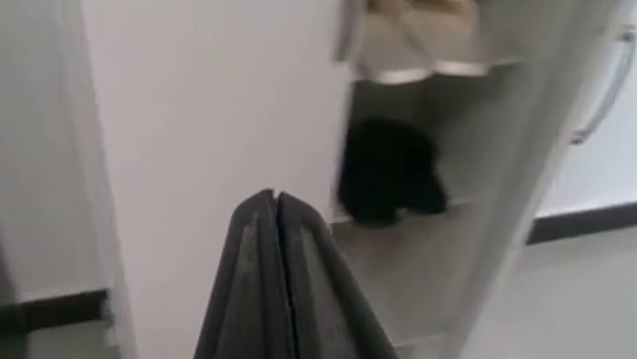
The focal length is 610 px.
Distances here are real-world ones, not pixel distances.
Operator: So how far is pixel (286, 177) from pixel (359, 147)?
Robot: About 9.8 inches apart.
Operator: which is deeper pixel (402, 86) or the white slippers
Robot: That's pixel (402, 86).
